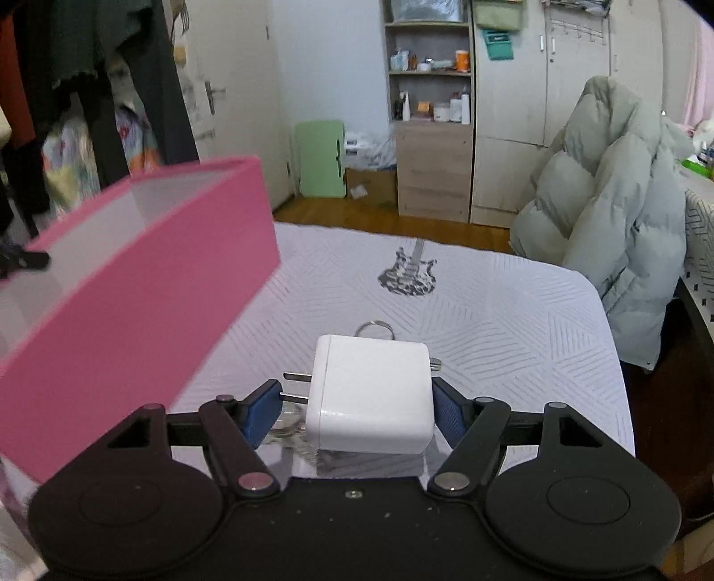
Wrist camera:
The image puts the surface at (221, 418) at a depth of 8 centimetres.
The camera sees the surface at (290, 162) at a depth of 237 centimetres.
Measured in 3D, the distance from the surface at (456, 98) to the surface at (267, 31) is 139 centimetres.
Between the surface at (396, 106) and the surface at (383, 218), the one lying at greater depth is the surface at (383, 218).
Between the surface at (456, 98) and the surface at (188, 190), the lens is nearest to the surface at (188, 190).
